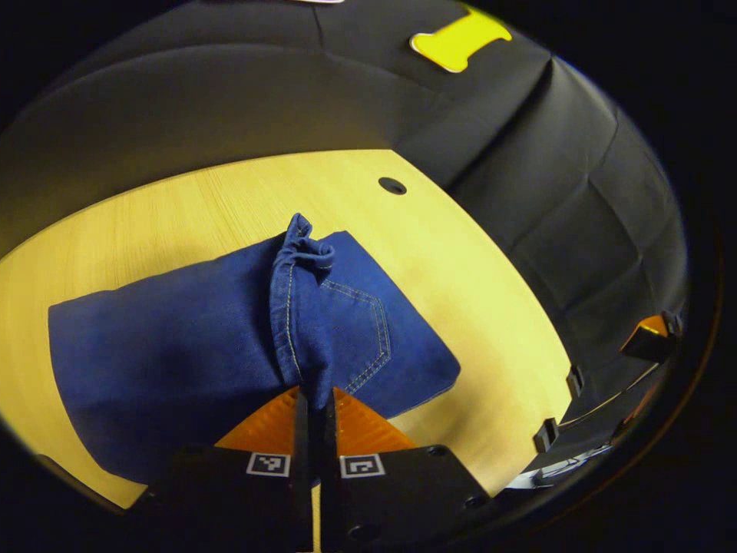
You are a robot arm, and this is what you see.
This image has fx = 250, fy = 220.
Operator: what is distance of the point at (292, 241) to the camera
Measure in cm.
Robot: The point at (292, 241) sits about 18.4 cm away.
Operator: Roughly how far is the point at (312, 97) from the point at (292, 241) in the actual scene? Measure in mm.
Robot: approx 272 mm
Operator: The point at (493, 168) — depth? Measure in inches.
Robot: Roughly 23.6 in.
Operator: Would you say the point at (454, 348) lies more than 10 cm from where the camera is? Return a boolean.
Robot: true
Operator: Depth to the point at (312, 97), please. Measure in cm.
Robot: Roughly 25.9 cm from the viewpoint.
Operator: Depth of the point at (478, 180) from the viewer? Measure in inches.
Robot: 25.7 in from the camera.
